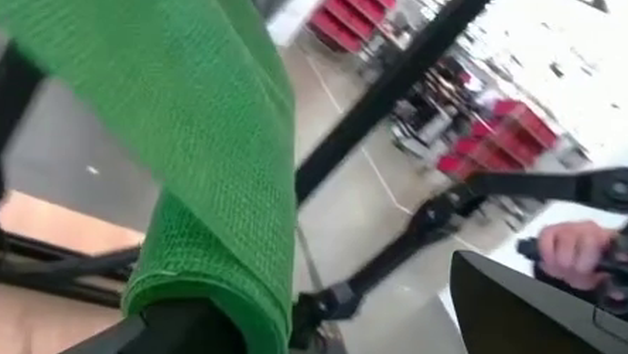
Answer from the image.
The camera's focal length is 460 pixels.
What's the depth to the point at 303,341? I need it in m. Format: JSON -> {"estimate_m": 0.88}
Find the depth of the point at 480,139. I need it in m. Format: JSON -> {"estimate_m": 4.74}
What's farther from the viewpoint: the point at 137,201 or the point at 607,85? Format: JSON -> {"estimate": "point at 607,85"}
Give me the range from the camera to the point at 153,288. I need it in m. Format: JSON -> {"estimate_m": 0.08}
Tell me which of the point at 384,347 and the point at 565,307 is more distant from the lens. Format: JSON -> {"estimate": "point at 384,347"}
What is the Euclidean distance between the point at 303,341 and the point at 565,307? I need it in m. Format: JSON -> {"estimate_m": 0.86}
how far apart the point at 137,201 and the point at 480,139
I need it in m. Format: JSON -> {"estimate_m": 3.67}
